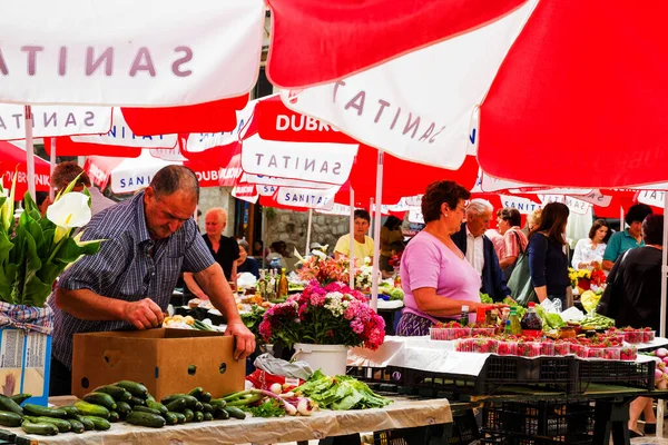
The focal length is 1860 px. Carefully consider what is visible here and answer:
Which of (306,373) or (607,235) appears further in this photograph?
(607,235)

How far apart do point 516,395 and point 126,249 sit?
2354 millimetres

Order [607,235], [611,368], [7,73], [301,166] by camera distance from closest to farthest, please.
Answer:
[7,73]
[611,368]
[301,166]
[607,235]

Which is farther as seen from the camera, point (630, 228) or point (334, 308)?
point (630, 228)

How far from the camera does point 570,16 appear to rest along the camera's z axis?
31.5 ft

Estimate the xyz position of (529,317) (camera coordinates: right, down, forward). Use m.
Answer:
(1.17, 0.57, 11.16)

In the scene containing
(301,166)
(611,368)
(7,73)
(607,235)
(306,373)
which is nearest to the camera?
(7,73)

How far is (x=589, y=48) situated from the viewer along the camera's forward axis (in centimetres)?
949

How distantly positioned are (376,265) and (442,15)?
619cm

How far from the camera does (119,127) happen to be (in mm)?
18514

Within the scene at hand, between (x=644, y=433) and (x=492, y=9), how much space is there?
10813mm

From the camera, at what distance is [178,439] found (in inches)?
275

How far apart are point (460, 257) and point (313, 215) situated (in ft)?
139

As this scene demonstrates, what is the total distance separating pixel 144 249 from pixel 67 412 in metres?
1.94

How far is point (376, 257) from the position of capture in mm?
13213

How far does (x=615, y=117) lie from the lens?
9467mm

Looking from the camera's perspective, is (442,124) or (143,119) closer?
(442,124)

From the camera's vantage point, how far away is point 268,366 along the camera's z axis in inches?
344

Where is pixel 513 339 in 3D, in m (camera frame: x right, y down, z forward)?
(0.96, 0.63, 9.96)

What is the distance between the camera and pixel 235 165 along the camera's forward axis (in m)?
23.8

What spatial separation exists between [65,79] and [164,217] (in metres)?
1.70

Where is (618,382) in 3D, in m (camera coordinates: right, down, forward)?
(1.71, 0.96, 11.17)

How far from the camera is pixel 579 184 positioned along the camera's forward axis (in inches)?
380
